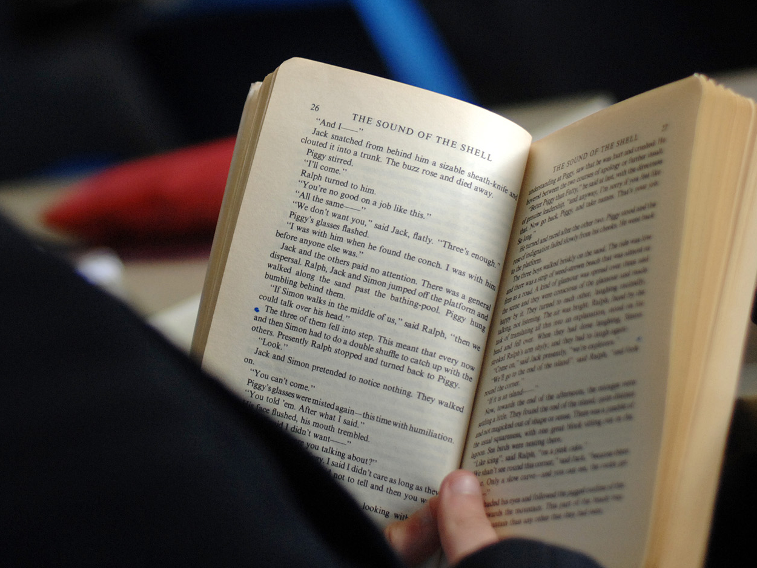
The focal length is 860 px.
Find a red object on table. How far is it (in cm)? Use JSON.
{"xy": [148, 199], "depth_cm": 62.0}
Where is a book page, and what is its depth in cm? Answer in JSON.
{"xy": [367, 276], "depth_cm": 30.4}
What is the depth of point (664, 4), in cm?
80.8
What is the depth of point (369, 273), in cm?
30.4
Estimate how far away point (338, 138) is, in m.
0.315
